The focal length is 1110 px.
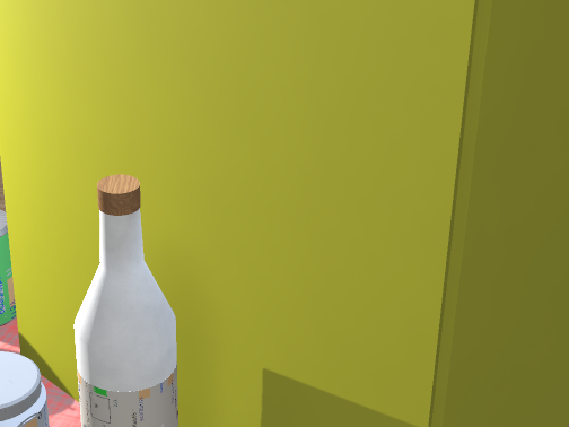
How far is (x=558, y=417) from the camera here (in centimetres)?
85.4

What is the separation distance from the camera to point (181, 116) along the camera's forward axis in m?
0.785

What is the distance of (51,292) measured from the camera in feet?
3.282

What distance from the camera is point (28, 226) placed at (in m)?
0.989

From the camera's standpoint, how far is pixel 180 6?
29.37 inches

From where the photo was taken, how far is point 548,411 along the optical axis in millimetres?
835

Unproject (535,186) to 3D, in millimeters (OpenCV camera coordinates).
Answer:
(154, -16, 692)

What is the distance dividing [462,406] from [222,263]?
200 millimetres

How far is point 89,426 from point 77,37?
296 millimetres

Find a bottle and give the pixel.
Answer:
(127, 350)

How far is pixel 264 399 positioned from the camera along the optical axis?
828mm

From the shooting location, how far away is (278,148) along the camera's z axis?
72.6cm

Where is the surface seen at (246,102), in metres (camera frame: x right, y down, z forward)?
(-0.025, -0.074, 0.732)
